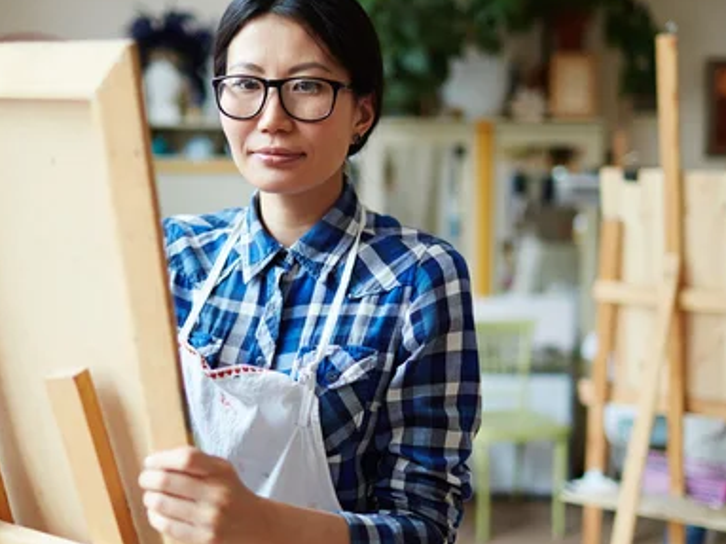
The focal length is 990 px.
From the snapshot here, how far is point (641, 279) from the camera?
2.43 m

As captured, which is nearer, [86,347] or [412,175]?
[86,347]

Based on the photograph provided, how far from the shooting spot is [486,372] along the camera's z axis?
3785 millimetres

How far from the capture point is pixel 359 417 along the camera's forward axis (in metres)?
0.97

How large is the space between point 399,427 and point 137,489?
266 millimetres

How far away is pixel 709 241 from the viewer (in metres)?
2.25

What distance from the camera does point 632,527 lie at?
7.35 feet

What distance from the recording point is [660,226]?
2.40m

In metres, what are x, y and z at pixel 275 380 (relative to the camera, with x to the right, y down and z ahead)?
(-0.08, 0.10, 0.95)

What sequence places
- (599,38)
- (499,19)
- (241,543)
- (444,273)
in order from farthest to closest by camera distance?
(599,38) → (499,19) → (444,273) → (241,543)

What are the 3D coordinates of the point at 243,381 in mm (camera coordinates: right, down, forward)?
(-117, 108, 966)

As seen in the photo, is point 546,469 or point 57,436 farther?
point 546,469

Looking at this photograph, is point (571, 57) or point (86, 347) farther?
point (571, 57)

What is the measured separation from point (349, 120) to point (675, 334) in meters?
1.55

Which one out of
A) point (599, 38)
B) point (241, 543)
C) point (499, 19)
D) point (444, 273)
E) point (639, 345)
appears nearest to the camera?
point (241, 543)

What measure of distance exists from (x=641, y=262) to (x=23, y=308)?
1873 mm

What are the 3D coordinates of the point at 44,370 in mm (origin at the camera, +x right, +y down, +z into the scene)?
(-269, 83, 824)

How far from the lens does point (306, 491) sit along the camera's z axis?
3.15 ft

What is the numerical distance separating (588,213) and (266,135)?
11.0ft

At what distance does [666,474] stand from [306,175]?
223cm

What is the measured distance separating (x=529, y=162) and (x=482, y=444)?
4.19 ft

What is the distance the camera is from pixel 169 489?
0.73 meters

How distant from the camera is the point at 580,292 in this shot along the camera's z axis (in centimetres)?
420
